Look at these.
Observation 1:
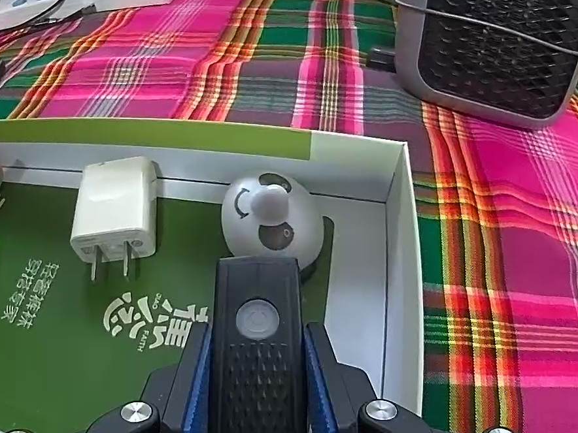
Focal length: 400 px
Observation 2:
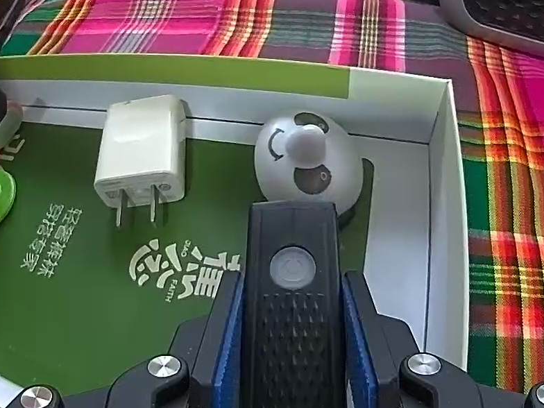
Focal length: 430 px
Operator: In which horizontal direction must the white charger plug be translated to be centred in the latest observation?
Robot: right
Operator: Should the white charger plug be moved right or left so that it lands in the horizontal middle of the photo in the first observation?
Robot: right
